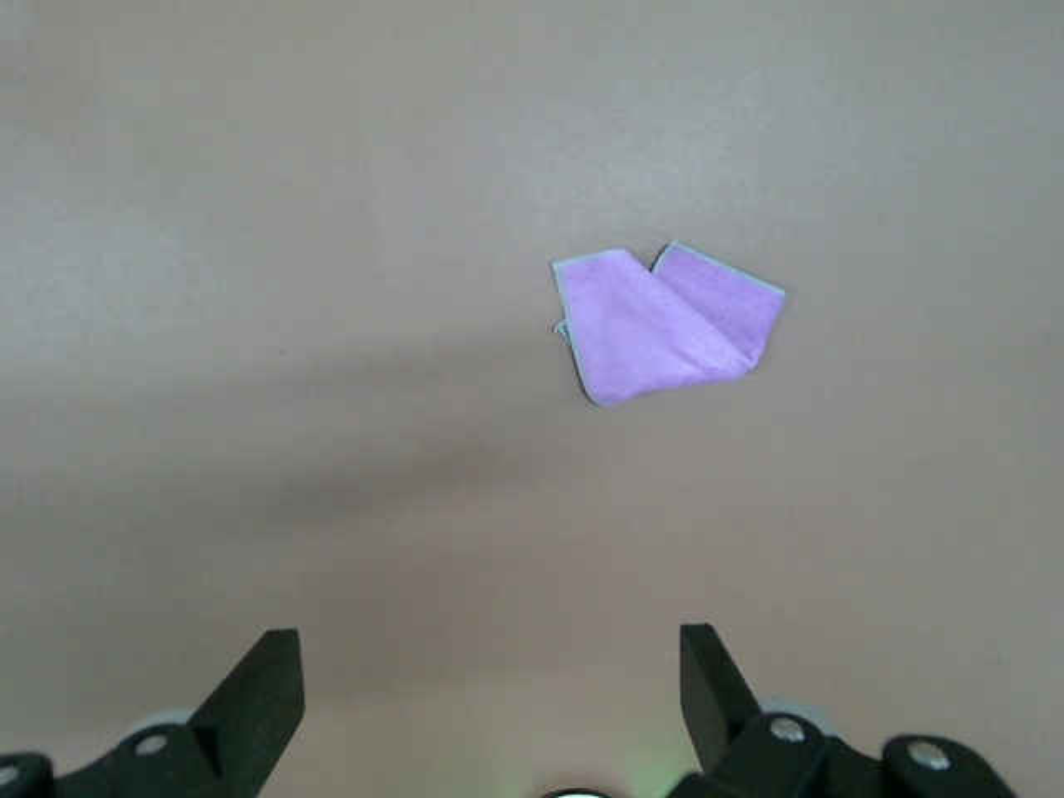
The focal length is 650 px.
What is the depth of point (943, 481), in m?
0.609
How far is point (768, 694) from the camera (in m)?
0.664
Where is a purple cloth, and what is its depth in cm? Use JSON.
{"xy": [685, 323], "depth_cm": 56.1}
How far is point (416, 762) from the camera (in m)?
0.692
